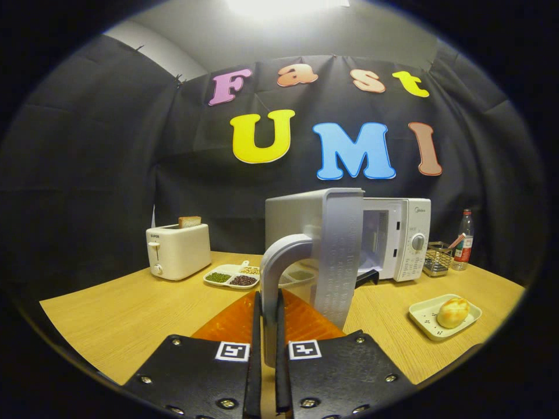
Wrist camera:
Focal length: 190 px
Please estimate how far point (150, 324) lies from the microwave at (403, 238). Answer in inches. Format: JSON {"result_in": 22.4}
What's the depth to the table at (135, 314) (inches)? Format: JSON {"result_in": 9.4}
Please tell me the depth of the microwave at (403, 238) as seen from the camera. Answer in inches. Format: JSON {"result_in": 14.9}
